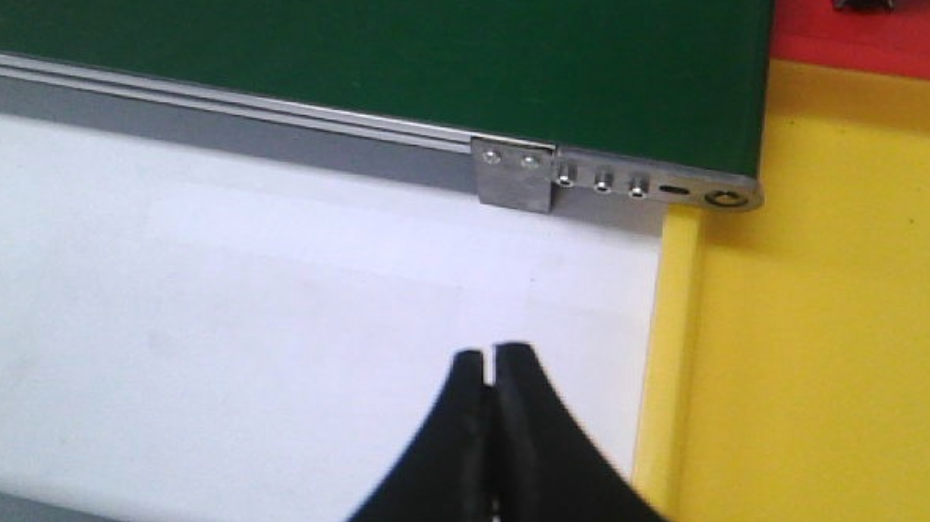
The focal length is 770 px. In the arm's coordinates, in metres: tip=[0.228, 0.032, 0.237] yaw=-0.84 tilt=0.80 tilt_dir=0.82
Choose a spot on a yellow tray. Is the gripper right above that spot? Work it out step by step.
Yellow tray: pixel (819, 419)
Spot straight below the gripper: (558, 499)
Error right in the image ≈ 0.108 m
Error up in the image ≈ 0.026 m
Image right, in the arm's axes = (cos(yaw), sin(yaw)) = (cos(-0.84), sin(-0.84)) = (0.667, -0.745)
Image up, in the arm's axes = (-sin(yaw), cos(yaw)) = (0.745, 0.667)
Move = error right · image right + error up · image up = 0.108 · (0.667, -0.745) + 0.026 · (0.745, 0.667) = (0.091, -0.063) m
Target = tip + move = (0.228, 0.032) + (0.091, -0.063) = (0.319, -0.031) m
Distance to move = √(0.091² + (-0.063)²) = 0.111 m
Lined up (within 0.02 m)? 0.111 ≥ 0.02, so no
